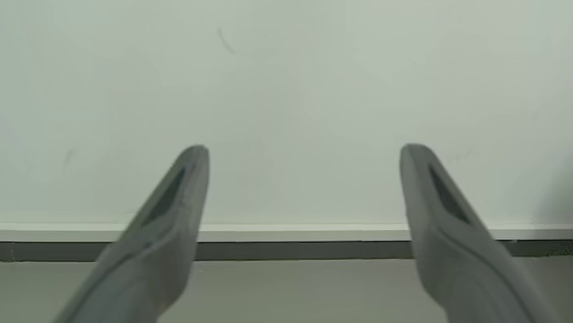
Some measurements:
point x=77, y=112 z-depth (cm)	64
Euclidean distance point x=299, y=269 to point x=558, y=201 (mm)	463
